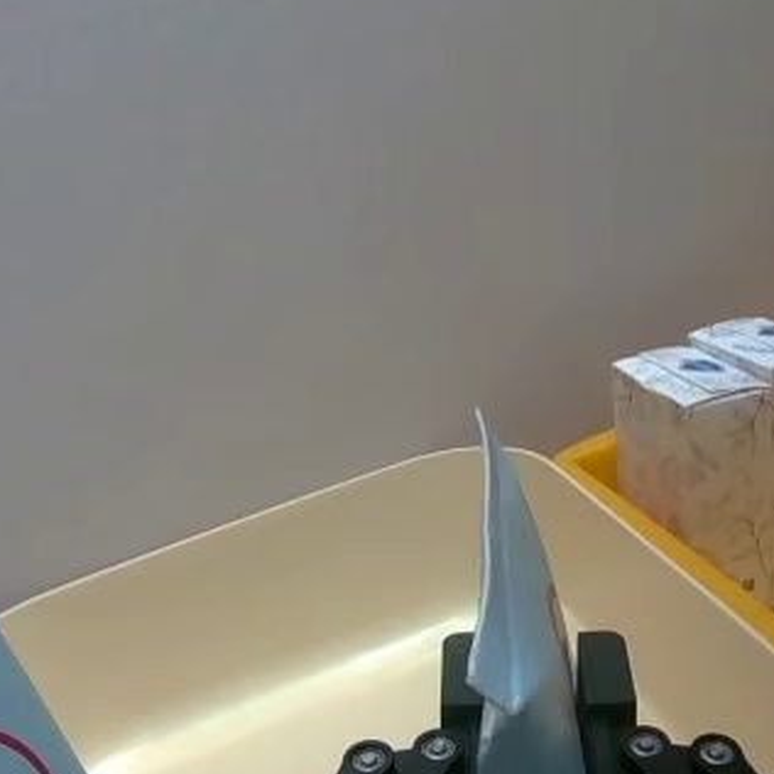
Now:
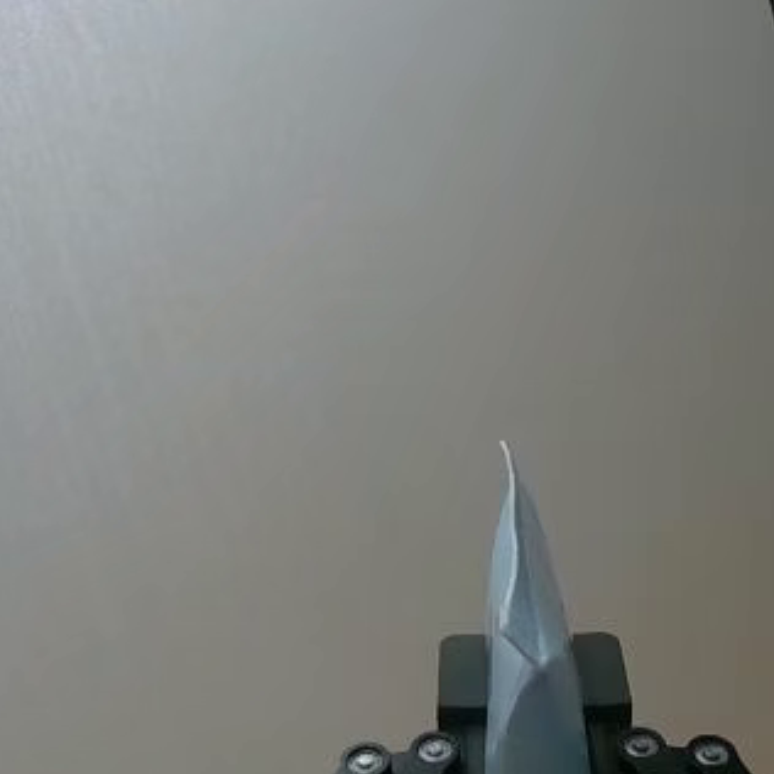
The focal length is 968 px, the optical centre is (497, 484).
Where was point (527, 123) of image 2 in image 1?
out of view
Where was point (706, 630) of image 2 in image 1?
out of view
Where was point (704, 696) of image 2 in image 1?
out of view
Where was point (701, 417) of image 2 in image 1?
out of view
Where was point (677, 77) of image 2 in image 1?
out of view
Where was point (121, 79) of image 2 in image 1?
out of view
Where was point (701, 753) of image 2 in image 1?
on the gripper
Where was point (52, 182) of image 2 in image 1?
out of view
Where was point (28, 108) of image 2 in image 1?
out of view
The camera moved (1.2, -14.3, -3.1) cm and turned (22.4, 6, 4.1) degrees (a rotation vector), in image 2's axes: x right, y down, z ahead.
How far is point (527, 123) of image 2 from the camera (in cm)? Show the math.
Match in image 1: out of view, so can't triangulate
Depth by eye ≈ 46.6 cm
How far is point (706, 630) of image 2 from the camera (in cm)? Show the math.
Match in image 1: out of view, so can't triangulate
Depth by eye ≈ 50.4 cm
